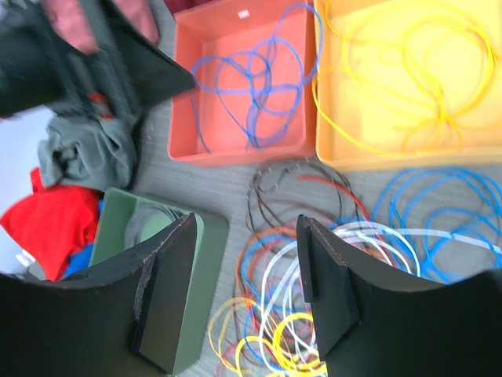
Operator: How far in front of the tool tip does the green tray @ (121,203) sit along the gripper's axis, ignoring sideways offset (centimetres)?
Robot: 19.5 cm
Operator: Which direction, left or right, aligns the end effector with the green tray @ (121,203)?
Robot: Left
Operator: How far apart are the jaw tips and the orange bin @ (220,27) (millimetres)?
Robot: 366 mm
